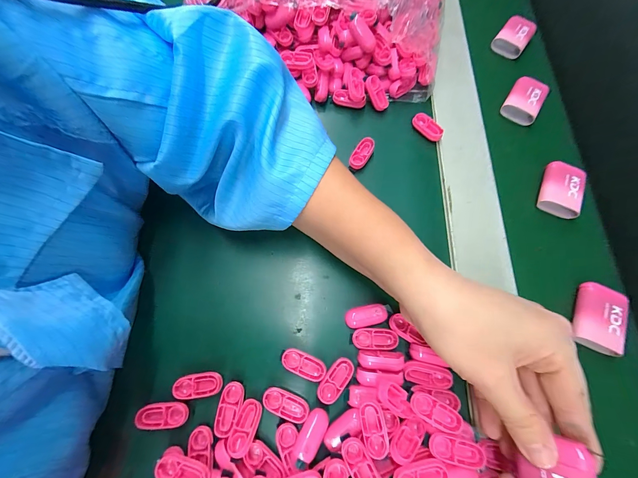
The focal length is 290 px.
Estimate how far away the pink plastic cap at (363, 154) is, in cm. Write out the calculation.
Edge pixels: (371, 138), (351, 170)
True size ≈ 3.7 cm
Size in the image = √((371 − 351)² + (170 − 138)²) = 38 px
Distance from the camera = focal length × true size / size in the image = 290 × 3.7 / 38 = 28.2 cm
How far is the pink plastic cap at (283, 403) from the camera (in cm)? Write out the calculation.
Edge pixels: (263, 394), (308, 415)
True size ≈ 3.5 cm
Size in the image = √((308 − 263)² + (415 − 394)²) = 50 px
Distance from the camera = focal length × true size / size in the image = 290 × 3.5 / 50 = 20.3 cm
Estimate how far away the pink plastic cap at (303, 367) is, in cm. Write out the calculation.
Edge pixels: (282, 354), (324, 375)
True size ≈ 3.6 cm
Size in the image = √((324 − 282)² + (375 − 354)²) = 47 px
Distance from the camera = focal length × true size / size in the image = 290 × 3.6 / 47 = 22.2 cm
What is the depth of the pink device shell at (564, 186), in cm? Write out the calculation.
Edge pixels: (569, 164), (555, 216)
True size ≈ 5.1 cm
Size in the image = √((569 − 555)² + (216 − 164)²) = 54 px
Distance from the camera = focal length × true size / size in the image = 290 × 5.1 / 54 = 27.4 cm
